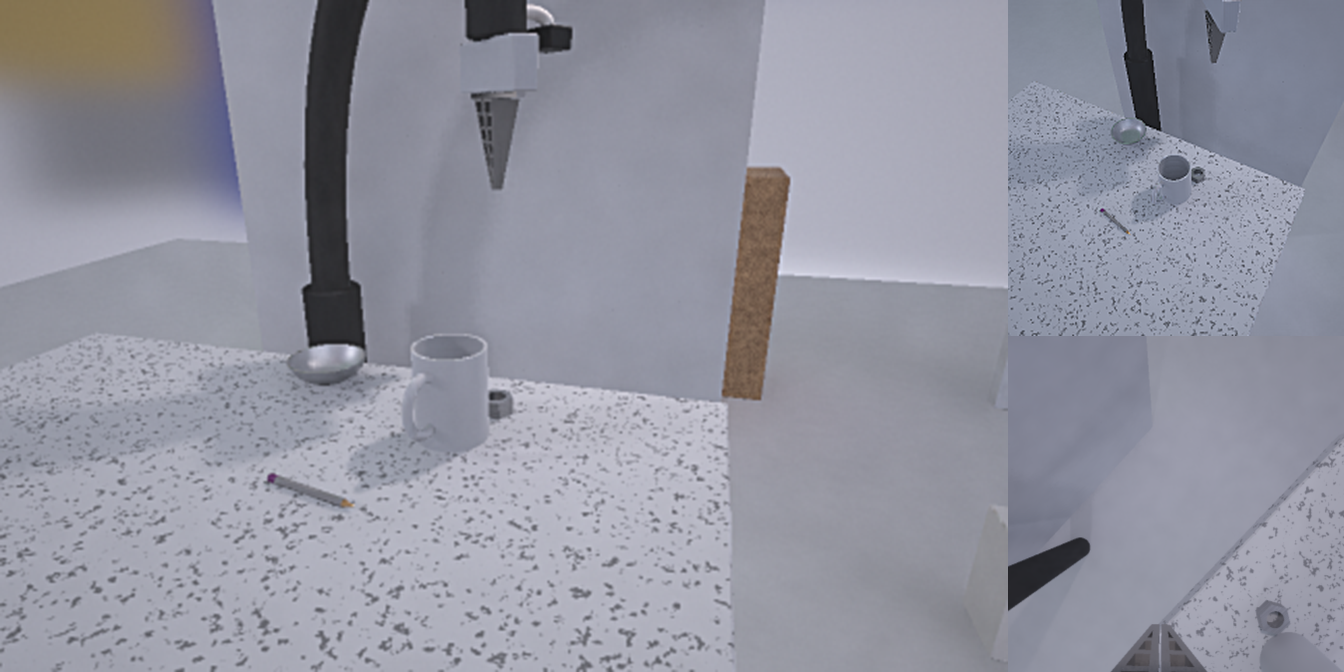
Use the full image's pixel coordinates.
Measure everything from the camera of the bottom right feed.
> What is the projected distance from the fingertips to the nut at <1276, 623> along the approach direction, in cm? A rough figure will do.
20 cm
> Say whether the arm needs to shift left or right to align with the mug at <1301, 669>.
right
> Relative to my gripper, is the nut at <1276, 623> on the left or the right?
right
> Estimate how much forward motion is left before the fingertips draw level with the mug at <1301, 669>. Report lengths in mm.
134 mm
